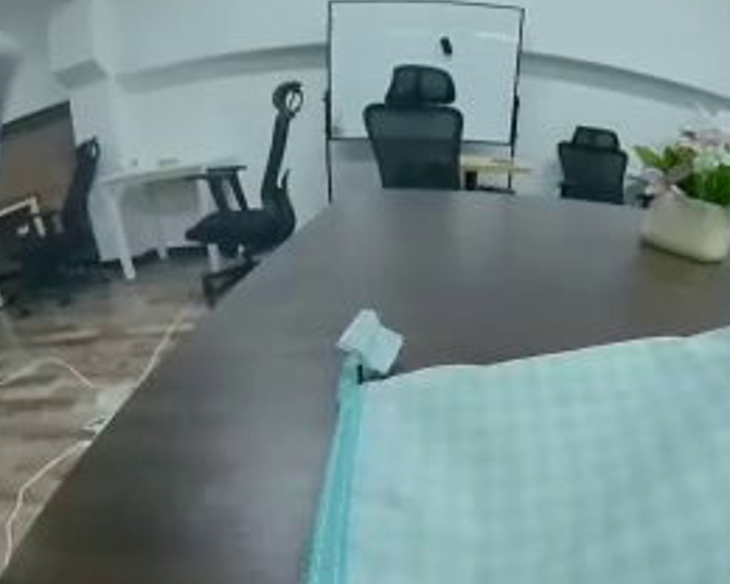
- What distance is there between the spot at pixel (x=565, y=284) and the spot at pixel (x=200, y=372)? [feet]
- 1.1 ft
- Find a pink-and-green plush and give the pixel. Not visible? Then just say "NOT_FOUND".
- NOT_FOUND
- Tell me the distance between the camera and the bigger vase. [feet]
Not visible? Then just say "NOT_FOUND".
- 1.6 ft
